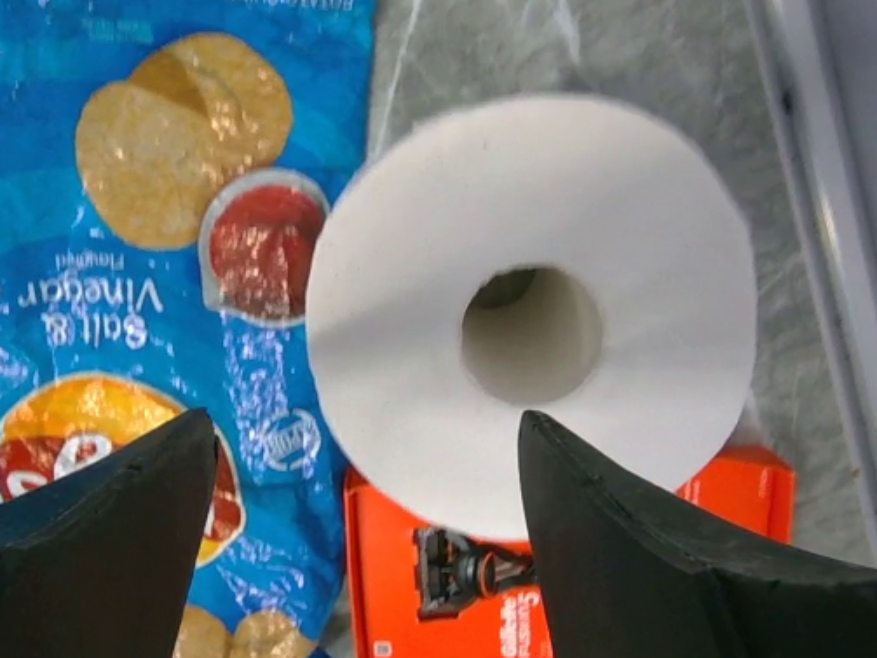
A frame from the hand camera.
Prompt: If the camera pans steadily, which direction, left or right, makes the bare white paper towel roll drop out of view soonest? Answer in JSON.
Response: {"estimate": "left"}

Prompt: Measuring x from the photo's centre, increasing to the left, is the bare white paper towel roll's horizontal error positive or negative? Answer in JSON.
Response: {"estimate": "negative"}

